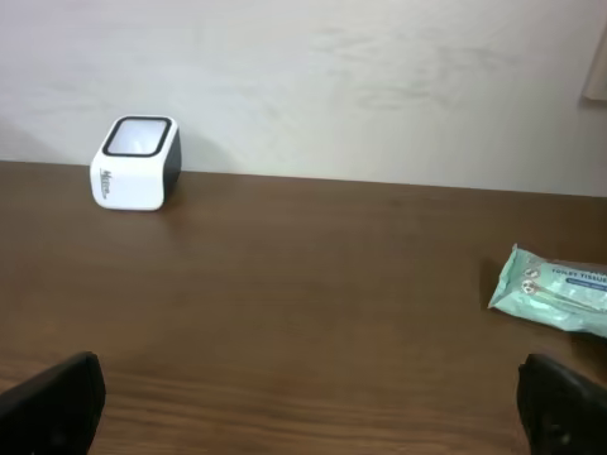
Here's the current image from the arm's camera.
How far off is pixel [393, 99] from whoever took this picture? 565mm
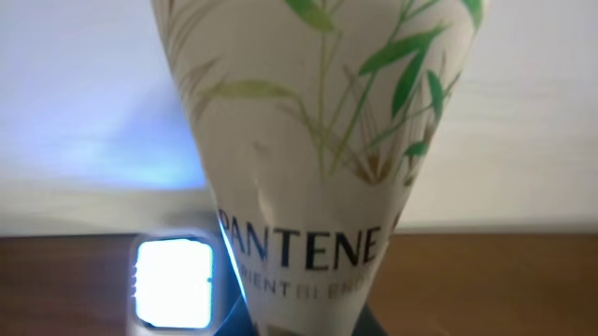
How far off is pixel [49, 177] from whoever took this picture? 333mm
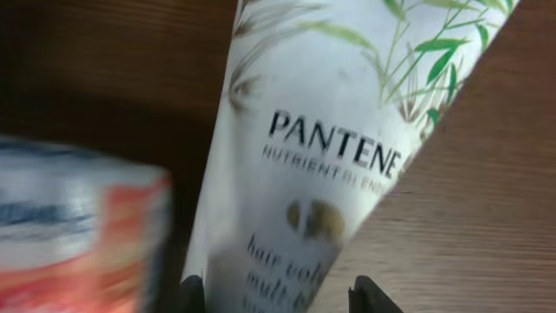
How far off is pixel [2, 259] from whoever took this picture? 79mm
